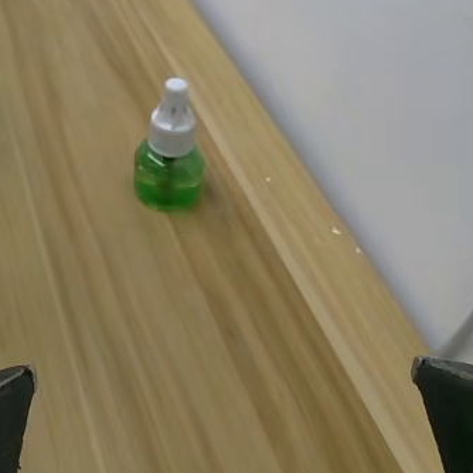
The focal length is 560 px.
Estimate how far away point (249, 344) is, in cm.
33.3
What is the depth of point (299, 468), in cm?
29.2
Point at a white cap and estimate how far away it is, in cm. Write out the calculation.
Location: (172, 132)
Opposite edges: (152, 115), (194, 120)
Size in the image = √((194 − 152)² + (120 − 115)²) = 42 px
Physical size ≈ 2.7 cm
Depth = focal length × physical size / size in the image = 560 × 2.7 / 42 = 36.0 cm
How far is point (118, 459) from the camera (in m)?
0.286
